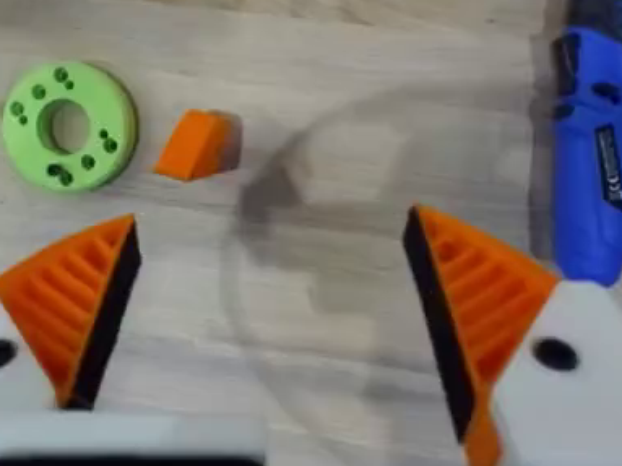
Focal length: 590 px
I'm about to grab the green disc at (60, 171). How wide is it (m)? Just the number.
0.093

